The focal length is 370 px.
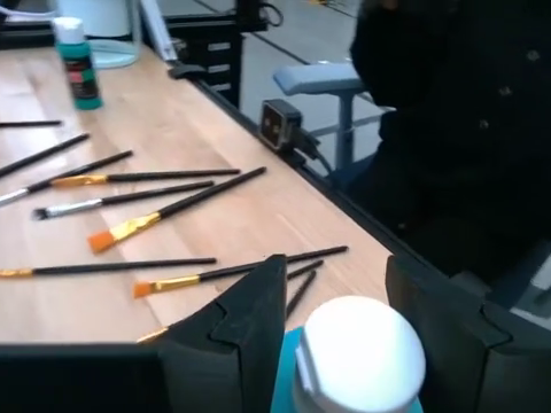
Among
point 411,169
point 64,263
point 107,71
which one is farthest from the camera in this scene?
point 411,169

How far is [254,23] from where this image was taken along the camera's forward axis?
0.80 m

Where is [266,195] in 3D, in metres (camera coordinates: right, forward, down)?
(-0.008, 0.379, -0.011)

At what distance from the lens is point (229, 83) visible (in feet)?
2.74

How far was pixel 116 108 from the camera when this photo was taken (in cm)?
49.1

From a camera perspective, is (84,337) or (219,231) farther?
(219,231)

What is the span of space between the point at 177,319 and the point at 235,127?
283 mm

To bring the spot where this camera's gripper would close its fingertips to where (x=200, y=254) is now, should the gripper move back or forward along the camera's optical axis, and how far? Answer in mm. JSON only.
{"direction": "forward", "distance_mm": 203}

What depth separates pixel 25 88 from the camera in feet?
1.67

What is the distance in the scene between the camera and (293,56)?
3.25 m

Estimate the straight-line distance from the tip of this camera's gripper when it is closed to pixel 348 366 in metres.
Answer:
0.04

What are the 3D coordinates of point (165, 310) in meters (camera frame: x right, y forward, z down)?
(-0.077, 0.268, 0.073)

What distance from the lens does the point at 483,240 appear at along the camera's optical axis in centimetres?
60.4

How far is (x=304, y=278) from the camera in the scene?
30.0cm

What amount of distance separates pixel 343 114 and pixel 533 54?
51.8 cm

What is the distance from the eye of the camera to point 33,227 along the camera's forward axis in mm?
320

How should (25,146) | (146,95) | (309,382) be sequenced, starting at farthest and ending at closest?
(146,95), (25,146), (309,382)

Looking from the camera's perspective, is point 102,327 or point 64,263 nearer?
point 102,327

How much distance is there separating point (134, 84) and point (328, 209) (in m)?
0.36

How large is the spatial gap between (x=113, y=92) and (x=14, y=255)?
0.986 feet

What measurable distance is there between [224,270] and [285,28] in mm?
4027

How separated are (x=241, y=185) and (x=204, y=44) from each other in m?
0.49

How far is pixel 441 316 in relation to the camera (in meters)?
0.07

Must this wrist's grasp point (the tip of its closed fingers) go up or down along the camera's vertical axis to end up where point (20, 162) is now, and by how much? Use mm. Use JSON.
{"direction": "up", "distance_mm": 63}

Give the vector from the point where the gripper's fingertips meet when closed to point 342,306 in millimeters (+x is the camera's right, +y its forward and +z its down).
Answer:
(-4, -25, 3)

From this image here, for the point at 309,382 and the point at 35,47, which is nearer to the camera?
the point at 309,382

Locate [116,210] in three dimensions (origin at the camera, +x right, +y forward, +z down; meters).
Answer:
(-0.142, 0.344, 0.004)
